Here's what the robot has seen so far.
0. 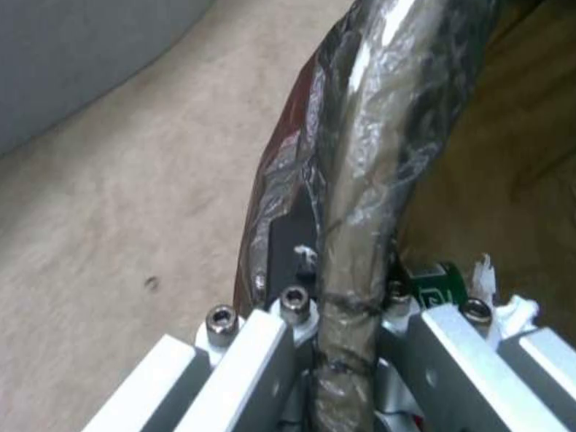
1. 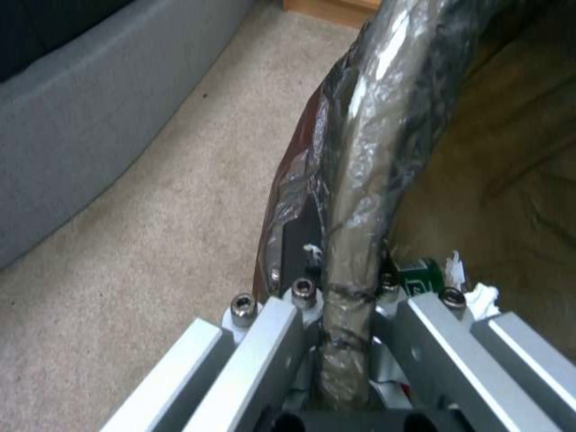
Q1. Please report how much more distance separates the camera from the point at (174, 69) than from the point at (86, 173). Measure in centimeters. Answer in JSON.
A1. {"estimate_cm": 12.2}

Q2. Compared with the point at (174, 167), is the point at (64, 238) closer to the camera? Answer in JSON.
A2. {"estimate": true}

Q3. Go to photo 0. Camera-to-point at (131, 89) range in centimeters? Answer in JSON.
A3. {"estimate_cm": 59.4}

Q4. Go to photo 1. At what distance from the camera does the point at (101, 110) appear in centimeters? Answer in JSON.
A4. {"estimate_cm": 44.4}

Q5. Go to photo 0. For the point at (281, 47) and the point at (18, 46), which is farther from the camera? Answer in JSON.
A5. {"estimate": "point at (281, 47)"}

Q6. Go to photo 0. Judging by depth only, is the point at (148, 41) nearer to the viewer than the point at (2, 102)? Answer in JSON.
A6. {"estimate": false}

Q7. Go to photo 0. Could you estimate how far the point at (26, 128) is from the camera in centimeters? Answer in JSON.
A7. {"estimate_cm": 49.9}

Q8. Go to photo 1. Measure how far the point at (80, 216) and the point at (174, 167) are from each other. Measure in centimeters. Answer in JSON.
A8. {"estimate_cm": 16.2}

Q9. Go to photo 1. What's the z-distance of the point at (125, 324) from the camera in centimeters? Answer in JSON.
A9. {"estimate_cm": 38.7}

